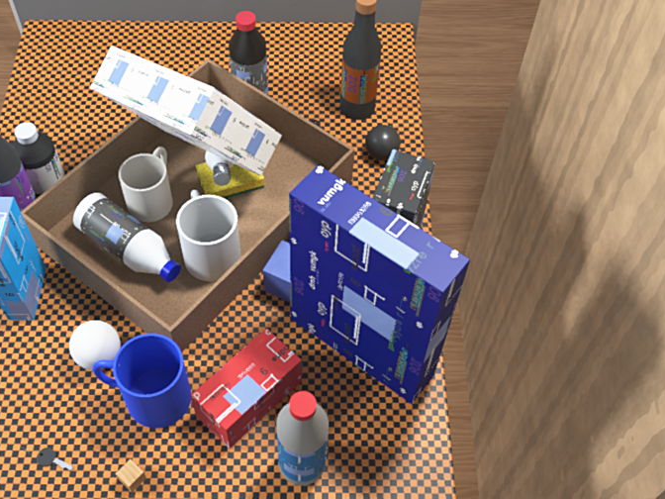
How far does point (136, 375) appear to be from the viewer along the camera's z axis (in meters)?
1.155

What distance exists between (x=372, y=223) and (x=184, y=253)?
14.62 inches

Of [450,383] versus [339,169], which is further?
[450,383]

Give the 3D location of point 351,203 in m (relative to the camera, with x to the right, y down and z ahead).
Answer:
(0.022, -0.052, 0.971)

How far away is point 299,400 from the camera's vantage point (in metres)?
0.955

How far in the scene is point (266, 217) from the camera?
4.324 feet

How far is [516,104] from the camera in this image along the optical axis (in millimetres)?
1727

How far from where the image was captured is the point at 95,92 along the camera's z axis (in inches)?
57.12

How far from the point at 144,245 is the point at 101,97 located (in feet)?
1.195

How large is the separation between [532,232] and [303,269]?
2.130 ft

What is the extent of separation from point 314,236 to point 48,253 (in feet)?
1.550

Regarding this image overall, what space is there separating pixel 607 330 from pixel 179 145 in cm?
71.2

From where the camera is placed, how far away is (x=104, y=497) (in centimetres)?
107.8

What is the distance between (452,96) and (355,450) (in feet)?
5.977

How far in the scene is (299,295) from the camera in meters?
1.152

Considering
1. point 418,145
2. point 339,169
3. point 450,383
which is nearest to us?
point 339,169

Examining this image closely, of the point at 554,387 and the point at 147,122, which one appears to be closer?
the point at 147,122

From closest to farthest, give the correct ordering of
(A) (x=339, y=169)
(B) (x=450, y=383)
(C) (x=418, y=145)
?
(A) (x=339, y=169) → (C) (x=418, y=145) → (B) (x=450, y=383)

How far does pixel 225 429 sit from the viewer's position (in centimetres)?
106.3

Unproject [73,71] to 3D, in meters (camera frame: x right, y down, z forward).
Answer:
(-0.447, -0.307, 1.476)

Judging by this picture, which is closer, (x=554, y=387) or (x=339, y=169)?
(x=339, y=169)

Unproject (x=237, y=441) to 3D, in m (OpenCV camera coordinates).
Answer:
(-0.123, 0.250, 1.124)

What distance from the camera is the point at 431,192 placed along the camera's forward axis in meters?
2.537
